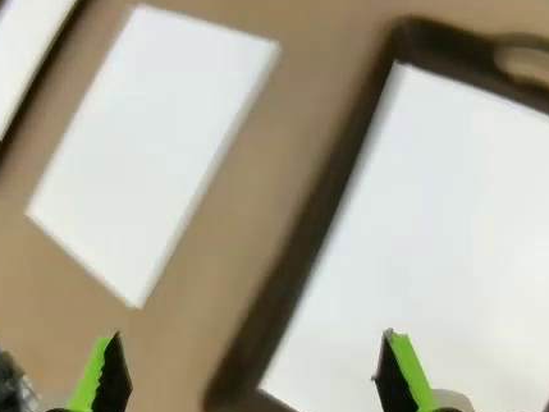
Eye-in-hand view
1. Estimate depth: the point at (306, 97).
The depth is 16.2 inches.
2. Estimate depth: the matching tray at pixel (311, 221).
The depth is 14.5 inches.
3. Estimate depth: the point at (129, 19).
The depth is 20.6 inches.
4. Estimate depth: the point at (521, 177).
The depth is 12.8 inches.
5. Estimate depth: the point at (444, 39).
The depth is 13.9 inches.
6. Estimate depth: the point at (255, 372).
The depth is 14.4 inches.
